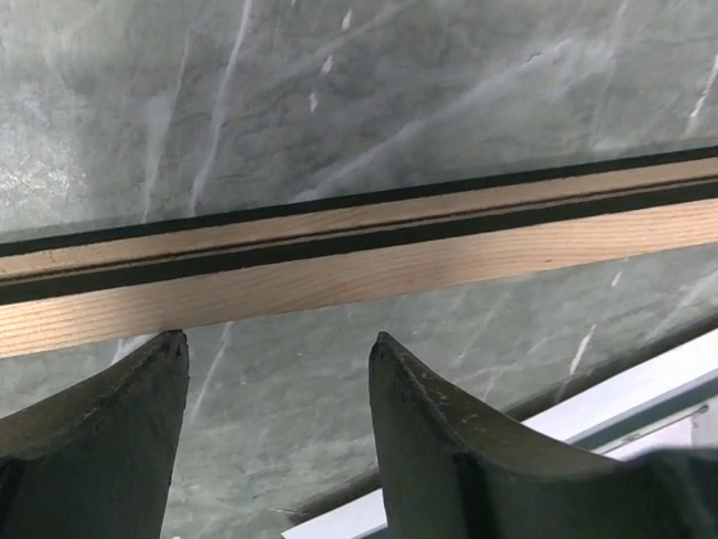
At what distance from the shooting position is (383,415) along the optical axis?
0.404 feet

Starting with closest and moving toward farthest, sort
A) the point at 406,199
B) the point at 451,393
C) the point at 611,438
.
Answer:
the point at 451,393 < the point at 406,199 < the point at 611,438

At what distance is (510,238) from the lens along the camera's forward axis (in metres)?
0.15

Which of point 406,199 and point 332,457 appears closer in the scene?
point 406,199

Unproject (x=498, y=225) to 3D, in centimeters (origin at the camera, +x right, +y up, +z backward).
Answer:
(3.5, 1.1, -14.5)

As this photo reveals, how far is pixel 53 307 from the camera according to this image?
0.12m

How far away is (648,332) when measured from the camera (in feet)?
0.71

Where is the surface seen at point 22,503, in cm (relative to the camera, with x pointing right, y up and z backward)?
(-3.7, -2.6, -5.7)

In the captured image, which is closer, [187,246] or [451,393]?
[451,393]

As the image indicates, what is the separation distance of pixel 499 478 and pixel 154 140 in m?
0.11

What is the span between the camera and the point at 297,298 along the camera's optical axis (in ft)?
0.45

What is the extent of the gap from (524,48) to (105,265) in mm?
116

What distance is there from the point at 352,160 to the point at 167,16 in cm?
5.6

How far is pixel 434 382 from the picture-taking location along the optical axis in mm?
107

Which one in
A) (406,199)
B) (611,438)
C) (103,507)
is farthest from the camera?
(611,438)

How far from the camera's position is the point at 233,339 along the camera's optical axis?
166mm

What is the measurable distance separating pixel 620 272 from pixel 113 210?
0.16 m

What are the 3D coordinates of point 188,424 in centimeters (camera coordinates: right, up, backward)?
(-5.7, -5.2, -18.0)

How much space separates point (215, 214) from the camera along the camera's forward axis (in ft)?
0.46

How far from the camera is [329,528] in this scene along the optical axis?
0.23 m

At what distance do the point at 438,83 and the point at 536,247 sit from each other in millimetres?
49

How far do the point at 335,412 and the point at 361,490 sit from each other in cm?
5.1

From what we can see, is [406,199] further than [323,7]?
Yes
